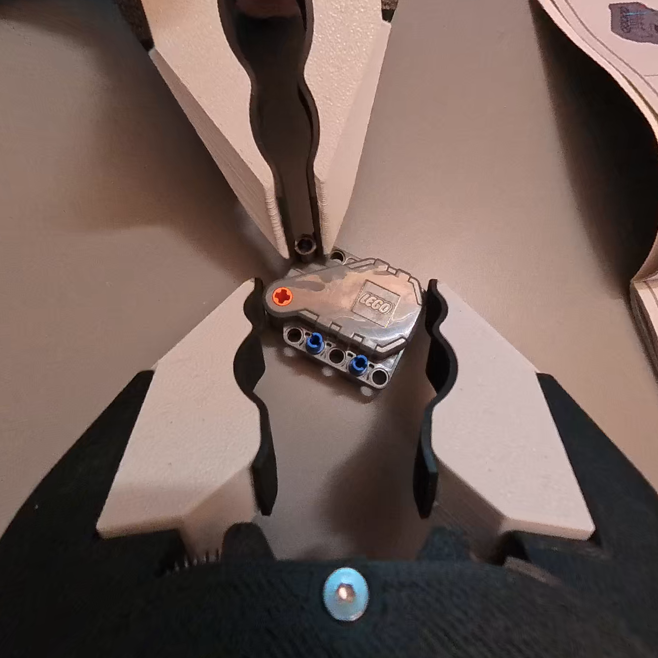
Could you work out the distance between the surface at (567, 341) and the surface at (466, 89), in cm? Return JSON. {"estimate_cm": 12.5}
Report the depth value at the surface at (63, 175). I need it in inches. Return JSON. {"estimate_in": 6.6}
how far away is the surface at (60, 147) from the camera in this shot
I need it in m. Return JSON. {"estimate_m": 0.171}
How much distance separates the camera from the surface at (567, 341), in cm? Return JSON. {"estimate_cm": 15.1}
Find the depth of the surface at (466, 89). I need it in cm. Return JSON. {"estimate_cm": 18.0}
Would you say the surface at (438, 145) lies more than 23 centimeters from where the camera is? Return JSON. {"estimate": false}
